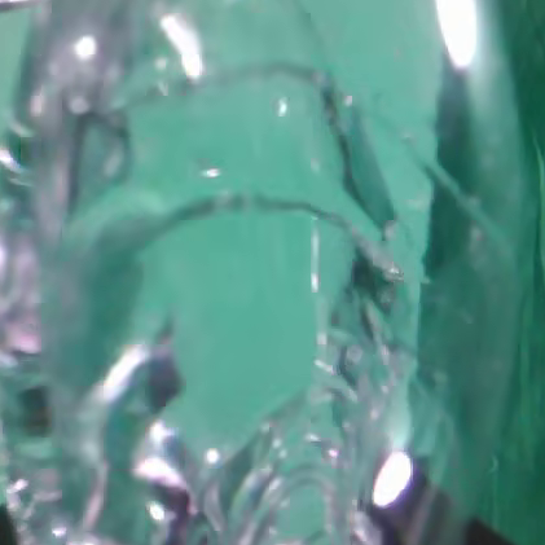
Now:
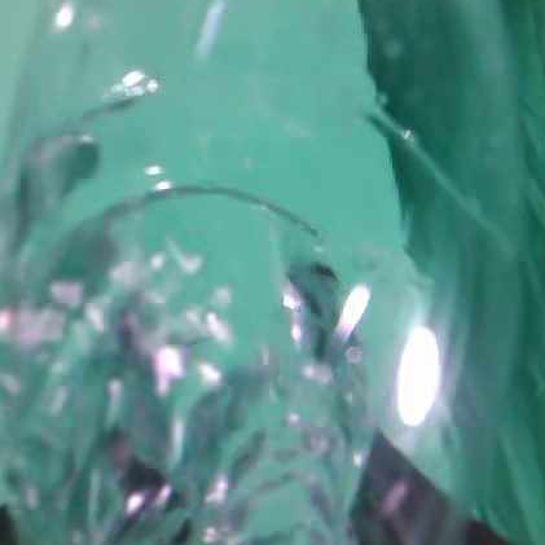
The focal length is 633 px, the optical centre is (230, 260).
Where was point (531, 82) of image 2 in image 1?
out of view
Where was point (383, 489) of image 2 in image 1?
on the gripper
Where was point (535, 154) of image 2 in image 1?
out of view
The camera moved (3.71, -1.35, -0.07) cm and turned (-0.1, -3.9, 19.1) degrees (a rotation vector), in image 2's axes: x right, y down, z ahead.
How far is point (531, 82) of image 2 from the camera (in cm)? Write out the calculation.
Match in image 1: out of view, so can't triangulate
Depth by eye ≈ 38.8 cm
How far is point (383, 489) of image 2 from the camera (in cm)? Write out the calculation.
Match in image 1: it moves with the camera, so can't triangulate
Depth by eye ≈ 8.6 cm
